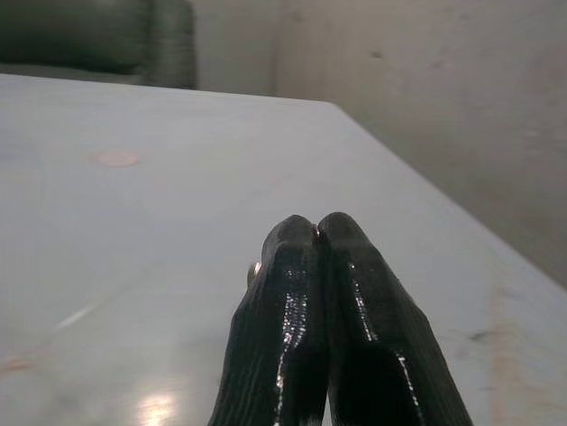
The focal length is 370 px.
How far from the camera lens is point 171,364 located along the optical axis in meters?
0.183

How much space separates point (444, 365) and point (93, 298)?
0.686ft

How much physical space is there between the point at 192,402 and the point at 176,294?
75 millimetres

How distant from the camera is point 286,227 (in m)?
0.092

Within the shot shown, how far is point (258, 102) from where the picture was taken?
804 mm

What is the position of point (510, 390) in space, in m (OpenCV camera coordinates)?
(0.120, 0.094, 0.196)

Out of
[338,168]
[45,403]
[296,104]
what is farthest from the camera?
[296,104]

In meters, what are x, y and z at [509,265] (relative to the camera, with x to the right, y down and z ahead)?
(0.191, 0.044, 0.310)

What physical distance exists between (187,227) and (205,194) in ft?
0.212

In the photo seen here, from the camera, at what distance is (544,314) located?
0.844ft

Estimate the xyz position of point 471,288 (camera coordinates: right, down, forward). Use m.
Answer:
(0.140, 0.056, 0.274)

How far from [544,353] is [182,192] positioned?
0.305 metres

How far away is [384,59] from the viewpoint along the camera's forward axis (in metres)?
0.813

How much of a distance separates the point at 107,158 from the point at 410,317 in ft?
1.340

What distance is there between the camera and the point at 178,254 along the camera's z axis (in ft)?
0.874

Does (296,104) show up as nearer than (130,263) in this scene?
No

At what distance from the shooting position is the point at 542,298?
0.275 metres

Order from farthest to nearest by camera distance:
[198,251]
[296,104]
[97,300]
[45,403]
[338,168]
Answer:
[296,104]
[338,168]
[198,251]
[97,300]
[45,403]

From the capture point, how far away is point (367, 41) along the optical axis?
0.856m

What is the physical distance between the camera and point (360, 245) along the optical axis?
0.077m

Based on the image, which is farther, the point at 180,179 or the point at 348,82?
the point at 348,82

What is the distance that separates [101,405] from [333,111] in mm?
723

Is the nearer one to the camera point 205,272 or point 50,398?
point 50,398
